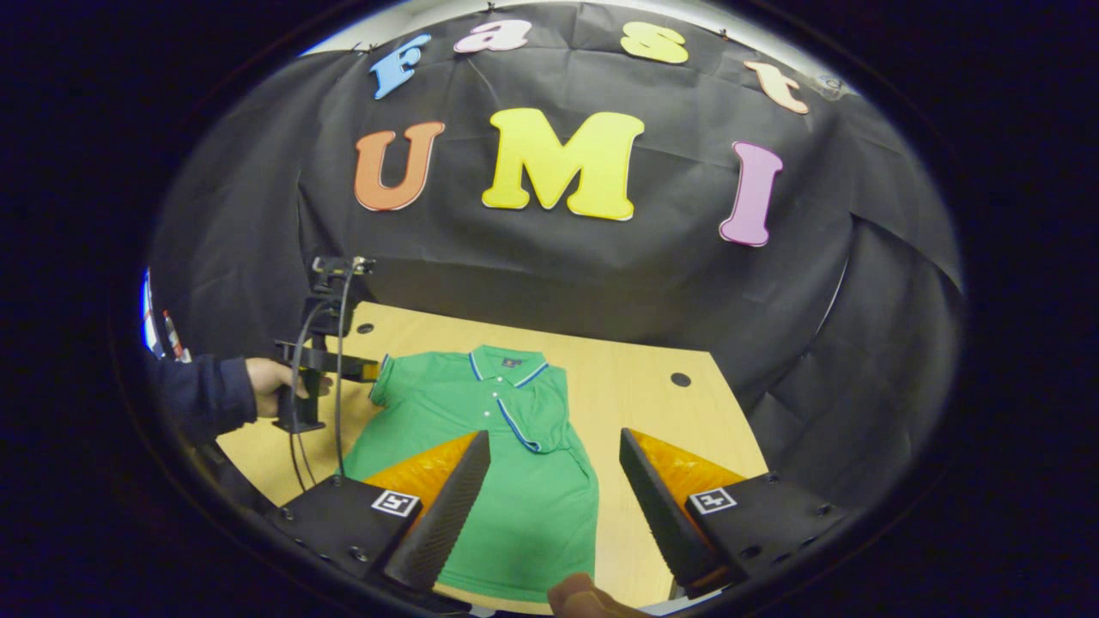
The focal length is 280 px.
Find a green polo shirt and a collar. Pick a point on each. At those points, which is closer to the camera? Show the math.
Green polo shirt: at (452, 393), depth ≈ 50.4 cm
Collar: at (505, 363), depth ≈ 61.7 cm
Comparison: 50.4 < 61.7
Answer: green polo shirt
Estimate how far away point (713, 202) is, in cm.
51.5
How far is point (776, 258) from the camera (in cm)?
54.2
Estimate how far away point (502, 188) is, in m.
0.58
